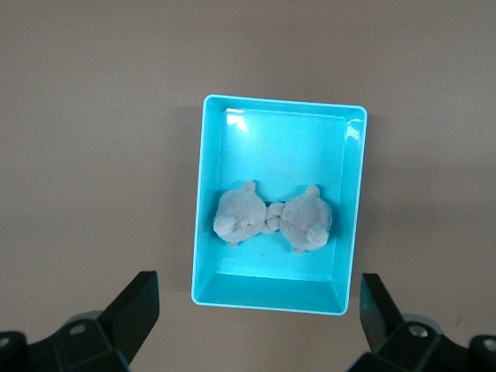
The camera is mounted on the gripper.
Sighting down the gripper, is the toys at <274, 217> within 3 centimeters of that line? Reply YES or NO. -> NO
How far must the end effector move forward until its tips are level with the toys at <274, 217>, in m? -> The approach depth from the fingertips to the toys at <274, 217> is about 0.414 meters.
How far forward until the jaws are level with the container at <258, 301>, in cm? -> The remaining forward travel before the fingers are even with the container at <258, 301> is 36.4 centimeters.
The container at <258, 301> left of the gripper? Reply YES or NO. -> YES
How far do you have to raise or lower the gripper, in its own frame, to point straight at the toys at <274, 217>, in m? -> The up/down offset of the toys at <274, 217> from the tool axis, in the tool frame, is 0.066 meters down.
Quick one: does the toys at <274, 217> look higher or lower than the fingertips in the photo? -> In the photo, the toys at <274, 217> appears higher than the fingertips.
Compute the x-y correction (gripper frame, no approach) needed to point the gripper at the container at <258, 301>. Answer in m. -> In gripper coordinates, pointing the fingers straight at the container at <258, 301> calls for a shift of 0.026 meters left and 0.190 meters down.
